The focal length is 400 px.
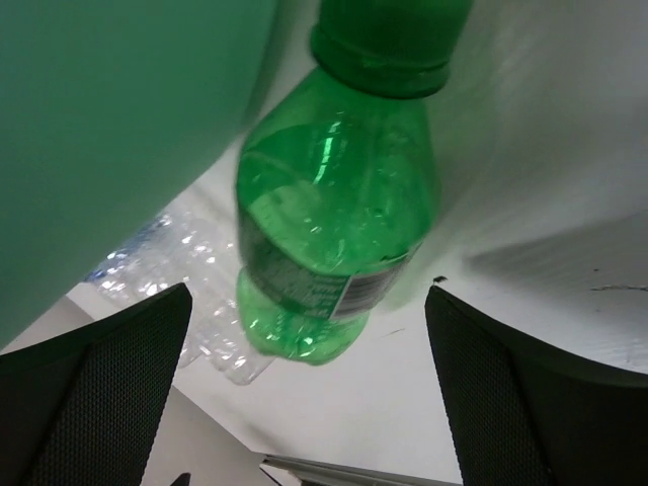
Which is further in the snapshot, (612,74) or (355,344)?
(355,344)

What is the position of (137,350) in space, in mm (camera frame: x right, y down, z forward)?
(-52, 28, 110)

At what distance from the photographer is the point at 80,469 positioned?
86 millimetres

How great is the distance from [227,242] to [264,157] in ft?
0.504

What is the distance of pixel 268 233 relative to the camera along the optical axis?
4.56 inches

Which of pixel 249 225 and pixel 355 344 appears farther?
pixel 355 344

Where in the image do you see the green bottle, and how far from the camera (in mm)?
(334, 213), 109 mm

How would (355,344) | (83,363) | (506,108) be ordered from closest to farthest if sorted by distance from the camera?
(83,363) → (506,108) → (355,344)

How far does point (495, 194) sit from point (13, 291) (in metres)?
0.143

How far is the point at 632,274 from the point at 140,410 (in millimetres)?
154

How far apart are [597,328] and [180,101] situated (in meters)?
0.160

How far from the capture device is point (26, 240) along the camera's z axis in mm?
91

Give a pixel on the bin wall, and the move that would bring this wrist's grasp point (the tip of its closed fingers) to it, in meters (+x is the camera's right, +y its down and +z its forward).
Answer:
(101,122), offset (-0.043, -0.045, -0.063)

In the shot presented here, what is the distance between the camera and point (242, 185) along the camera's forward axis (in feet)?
0.390

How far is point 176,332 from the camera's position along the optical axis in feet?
0.455

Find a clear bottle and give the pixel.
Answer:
(192, 273)

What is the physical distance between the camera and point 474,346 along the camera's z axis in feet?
0.338

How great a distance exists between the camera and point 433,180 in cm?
13.0

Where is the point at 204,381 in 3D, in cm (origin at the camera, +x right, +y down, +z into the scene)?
(-19.0, 20.9, 62.4)

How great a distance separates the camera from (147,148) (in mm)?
111
